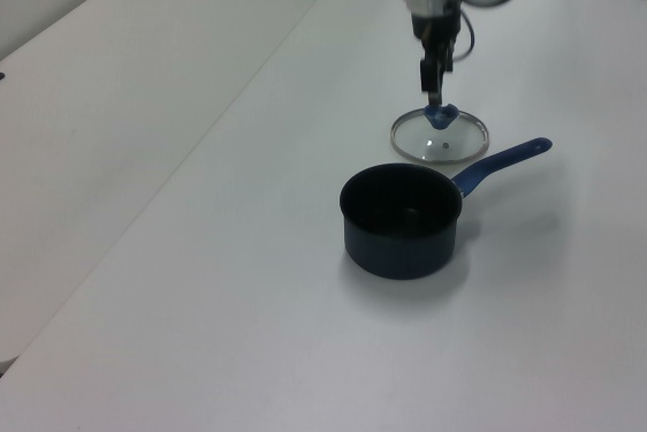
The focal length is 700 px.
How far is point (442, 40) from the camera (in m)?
1.085
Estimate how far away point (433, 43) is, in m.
1.088
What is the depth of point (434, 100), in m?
1.142
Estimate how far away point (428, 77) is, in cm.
109.5
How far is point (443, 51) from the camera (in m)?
1.115
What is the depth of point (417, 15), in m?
1.079
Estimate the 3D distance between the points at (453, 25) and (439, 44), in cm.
3.5
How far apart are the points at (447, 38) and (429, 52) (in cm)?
3.6
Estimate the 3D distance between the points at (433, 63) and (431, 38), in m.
0.040
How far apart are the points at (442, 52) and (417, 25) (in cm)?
6.6
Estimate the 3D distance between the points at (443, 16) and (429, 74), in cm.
9.1
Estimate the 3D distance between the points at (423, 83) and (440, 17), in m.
0.106
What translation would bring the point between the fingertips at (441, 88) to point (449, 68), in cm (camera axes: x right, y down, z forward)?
1.8, -3.6, 2.0
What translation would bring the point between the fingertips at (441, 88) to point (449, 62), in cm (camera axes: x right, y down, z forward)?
1.6, -4.5, 1.2
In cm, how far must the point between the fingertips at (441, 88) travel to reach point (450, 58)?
5.4
